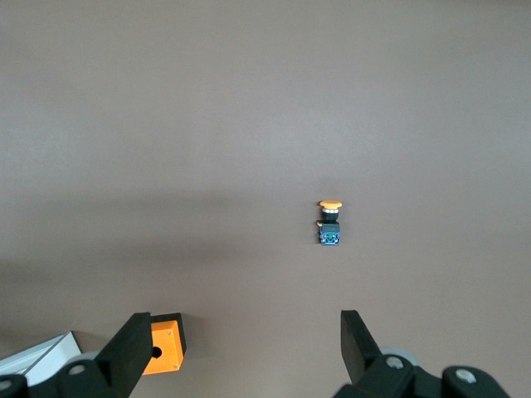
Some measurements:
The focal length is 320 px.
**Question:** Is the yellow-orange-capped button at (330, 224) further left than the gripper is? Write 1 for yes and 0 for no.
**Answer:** 0

